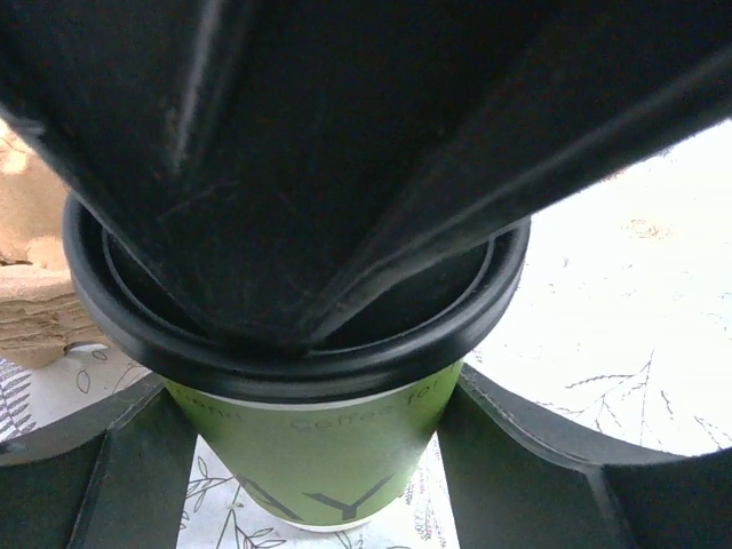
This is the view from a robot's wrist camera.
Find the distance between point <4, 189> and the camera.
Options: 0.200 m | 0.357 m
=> 0.200 m
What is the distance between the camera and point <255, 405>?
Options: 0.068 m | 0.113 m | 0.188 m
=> 0.068 m
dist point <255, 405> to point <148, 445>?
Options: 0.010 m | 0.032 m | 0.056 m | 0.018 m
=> 0.032 m
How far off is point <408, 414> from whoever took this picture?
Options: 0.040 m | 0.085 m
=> 0.085 m
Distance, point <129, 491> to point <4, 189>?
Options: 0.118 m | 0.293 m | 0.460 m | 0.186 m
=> 0.186 m
